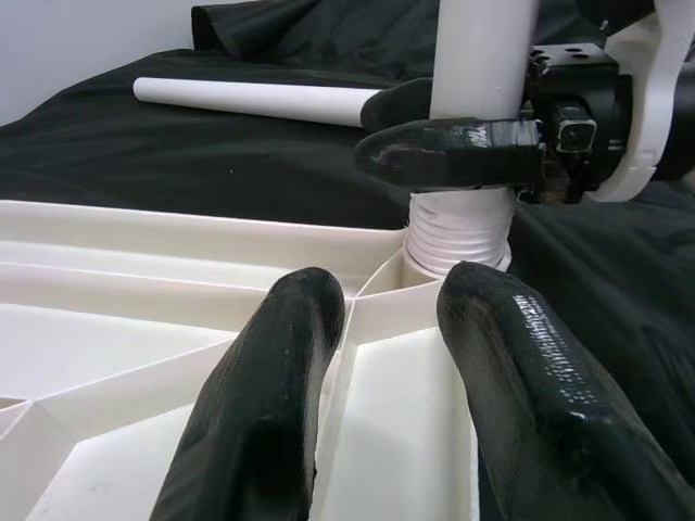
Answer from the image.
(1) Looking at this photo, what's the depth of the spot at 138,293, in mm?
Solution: 208 mm
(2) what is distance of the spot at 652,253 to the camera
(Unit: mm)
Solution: 266 mm
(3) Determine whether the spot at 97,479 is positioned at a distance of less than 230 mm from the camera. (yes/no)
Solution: Yes
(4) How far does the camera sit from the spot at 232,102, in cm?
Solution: 43.0 cm
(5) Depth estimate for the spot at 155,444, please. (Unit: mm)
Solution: 164 mm
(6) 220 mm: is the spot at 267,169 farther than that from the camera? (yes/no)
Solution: Yes
